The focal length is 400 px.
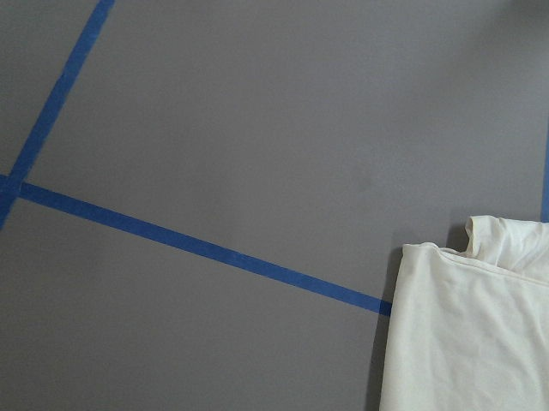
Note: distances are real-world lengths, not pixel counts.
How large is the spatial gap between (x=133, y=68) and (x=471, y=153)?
0.279 m

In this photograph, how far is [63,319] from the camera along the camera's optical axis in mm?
232

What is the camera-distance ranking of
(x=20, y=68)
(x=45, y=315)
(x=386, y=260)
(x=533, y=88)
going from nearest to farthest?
(x=45, y=315) < (x=20, y=68) < (x=386, y=260) < (x=533, y=88)

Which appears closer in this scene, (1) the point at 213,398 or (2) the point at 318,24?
(1) the point at 213,398

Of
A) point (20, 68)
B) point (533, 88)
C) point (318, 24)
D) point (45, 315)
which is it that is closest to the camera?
point (45, 315)

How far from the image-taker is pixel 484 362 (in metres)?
0.294

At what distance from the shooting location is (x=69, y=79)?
26.0 centimetres

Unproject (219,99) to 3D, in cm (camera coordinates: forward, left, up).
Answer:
(28.7, 4.0, 7.8)

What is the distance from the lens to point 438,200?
32.5 centimetres

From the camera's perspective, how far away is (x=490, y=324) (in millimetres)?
306

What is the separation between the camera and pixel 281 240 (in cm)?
27.9

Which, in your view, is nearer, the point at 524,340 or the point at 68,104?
the point at 68,104

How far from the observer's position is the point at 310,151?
0.982 ft

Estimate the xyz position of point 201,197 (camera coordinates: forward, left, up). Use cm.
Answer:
(26.9, 5.0, 0.7)

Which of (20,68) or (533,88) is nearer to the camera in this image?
(20,68)

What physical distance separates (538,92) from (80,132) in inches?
15.81

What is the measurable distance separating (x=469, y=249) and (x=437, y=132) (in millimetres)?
101

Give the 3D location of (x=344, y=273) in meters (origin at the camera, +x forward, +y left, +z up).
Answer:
(0.287, -0.050, -0.047)

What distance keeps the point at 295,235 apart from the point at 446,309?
12.9 cm

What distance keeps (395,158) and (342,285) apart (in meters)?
0.112

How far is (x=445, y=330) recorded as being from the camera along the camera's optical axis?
11.61 inches

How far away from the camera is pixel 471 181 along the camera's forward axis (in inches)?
13.32

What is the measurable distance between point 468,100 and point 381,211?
0.141m
